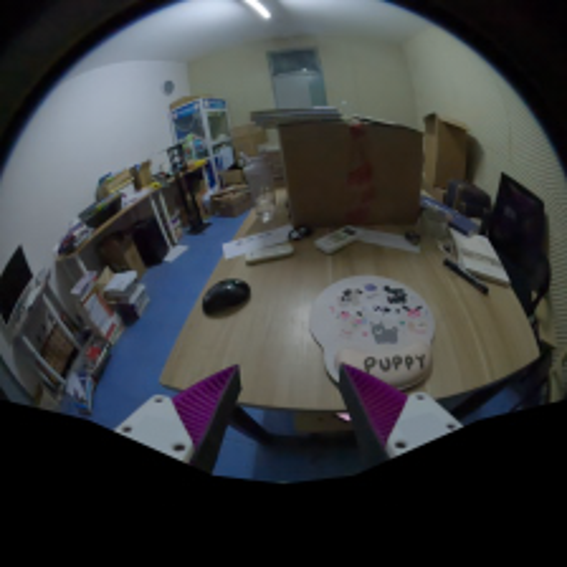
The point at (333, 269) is 0.0 centimetres above the table.
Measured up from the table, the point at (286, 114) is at 34.8 centimetres.
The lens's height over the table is 29.9 centimetres.
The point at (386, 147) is 24.7 centimetres above the table.
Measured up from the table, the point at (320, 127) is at 29.9 centimetres.
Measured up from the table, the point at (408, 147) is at 25.4 centimetres.
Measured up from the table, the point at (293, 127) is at 30.4 centimetres.
